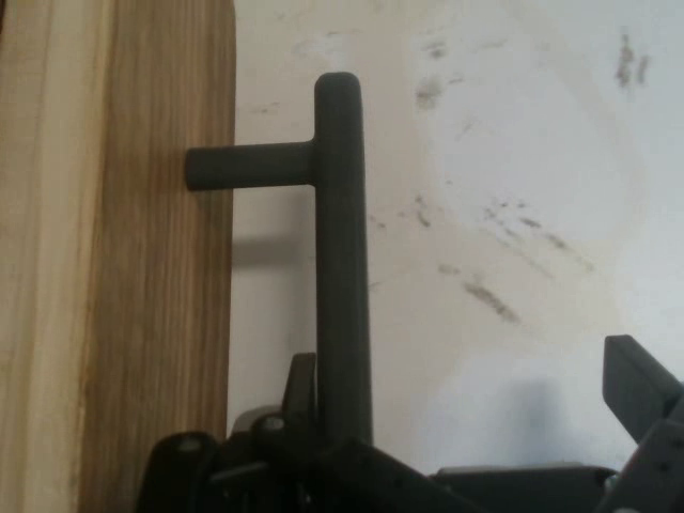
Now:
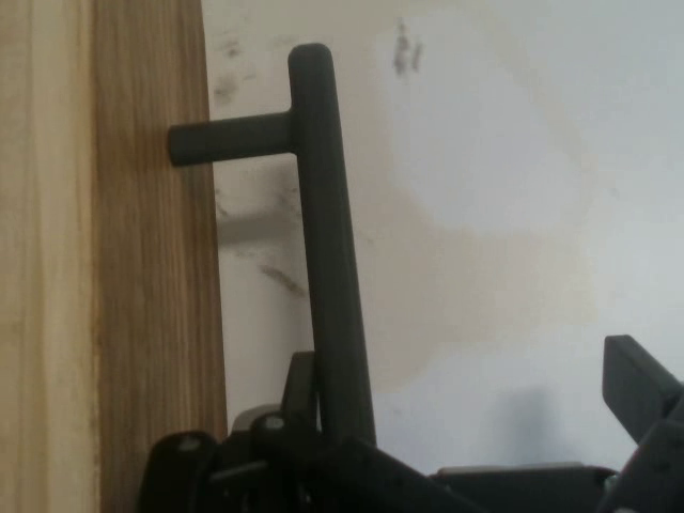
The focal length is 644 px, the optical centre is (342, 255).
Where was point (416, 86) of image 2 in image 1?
[642, 102]
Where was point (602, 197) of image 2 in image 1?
out of view
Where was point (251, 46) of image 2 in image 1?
[458, 49]
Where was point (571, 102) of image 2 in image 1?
out of view
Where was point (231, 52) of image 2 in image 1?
[436, 54]
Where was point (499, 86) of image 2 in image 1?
out of view
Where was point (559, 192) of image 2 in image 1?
out of view
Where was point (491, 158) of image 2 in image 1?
out of view
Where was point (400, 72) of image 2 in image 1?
[624, 85]
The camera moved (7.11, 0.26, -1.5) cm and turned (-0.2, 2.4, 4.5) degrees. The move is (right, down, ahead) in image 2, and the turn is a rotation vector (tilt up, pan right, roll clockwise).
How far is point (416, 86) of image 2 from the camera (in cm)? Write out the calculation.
In image 1: (642, 102)
Lens distortion: small
Corrected for the turn = (642, 102) rotated by (0.2, -2.4, -4.5) degrees = (597, 81)
Parallax in x = 597 - 416 = 181 px
Pixels from centre = 597 - 342 = 255 px
Depth = (focal length * move right - pixels from centre * move ahead) / parallax = (644 * 7.11 - 255 * (-1.5)) / 181 = (4578.84 - (-382.5)) / 181 = 4961.34 / 181 = 27.4 cm
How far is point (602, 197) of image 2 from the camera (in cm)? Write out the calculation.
In image 1: out of view, so can't triangulate
Depth ≈ 25.8 cm
